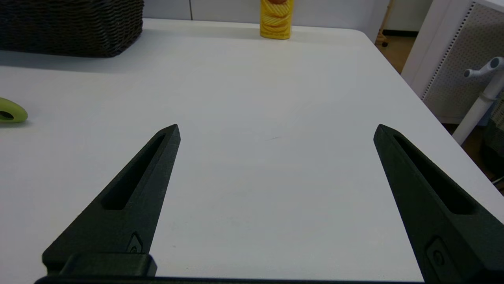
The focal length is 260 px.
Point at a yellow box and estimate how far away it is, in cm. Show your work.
Location: (277, 19)
Opposite edges: (260, 19), (291, 19)
Size in pixels = 291 - 260 = 31 px
Actual size ≈ 6.7 cm
Distance = focal length · actual size / size in pixels = 260 · 6.7 / 31 = 56.2 cm
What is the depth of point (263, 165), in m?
0.27
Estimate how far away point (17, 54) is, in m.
0.44
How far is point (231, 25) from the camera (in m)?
0.62
